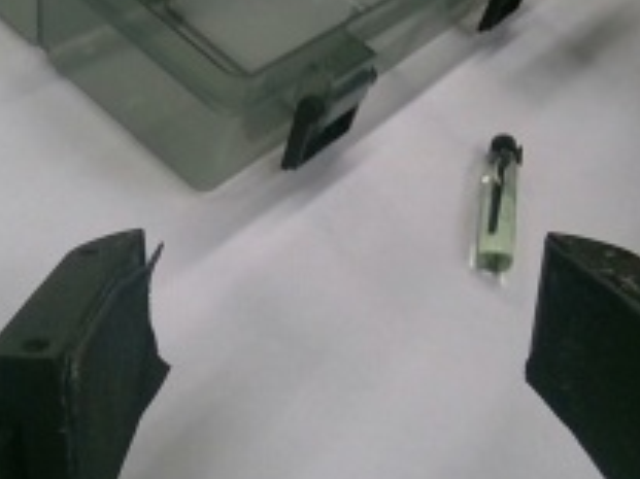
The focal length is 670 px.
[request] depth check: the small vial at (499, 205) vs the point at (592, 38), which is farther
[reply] point at (592, 38)
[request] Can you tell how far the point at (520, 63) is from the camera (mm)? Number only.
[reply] 264
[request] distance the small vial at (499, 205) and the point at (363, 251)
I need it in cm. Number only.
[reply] 4.6
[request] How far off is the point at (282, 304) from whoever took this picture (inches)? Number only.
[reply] 6.5
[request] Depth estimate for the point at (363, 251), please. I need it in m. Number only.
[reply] 0.184
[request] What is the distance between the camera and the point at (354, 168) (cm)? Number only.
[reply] 20.1
